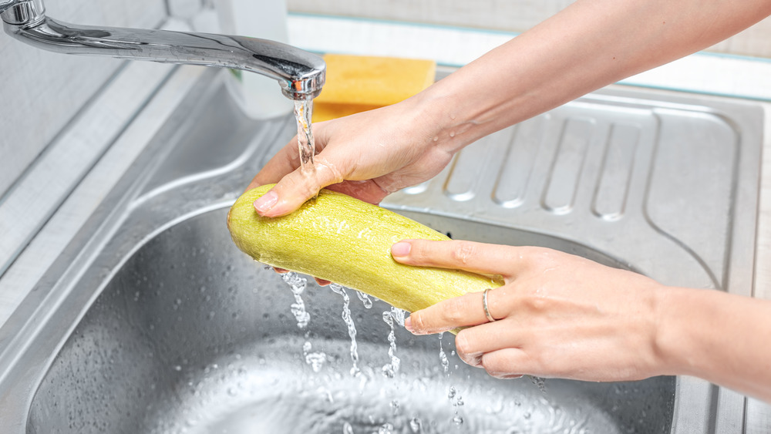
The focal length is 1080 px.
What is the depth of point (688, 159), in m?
0.82
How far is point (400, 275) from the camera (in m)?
0.64
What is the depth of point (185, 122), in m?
0.88
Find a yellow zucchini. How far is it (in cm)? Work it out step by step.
Location: (348, 247)
Edges: (230, 213), (498, 284)
Size in the image = sqrt((498 - 230)^2 + (284 - 213)^2) = 277 px
True size ≈ 16.8 cm
Distance from the camera = focal length * true size / size in the image = 1080 * 16.8 / 277 = 65.5 cm
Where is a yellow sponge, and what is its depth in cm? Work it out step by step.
Location: (368, 83)
Edges: (313, 102), (435, 68)
Size in the image = sqrt((435 - 313)^2 + (102 - 68)^2) = 127 px
True size ≈ 9.9 cm
Distance from the camera = focal length * true size / size in the image = 1080 * 9.9 / 127 = 84.2 cm
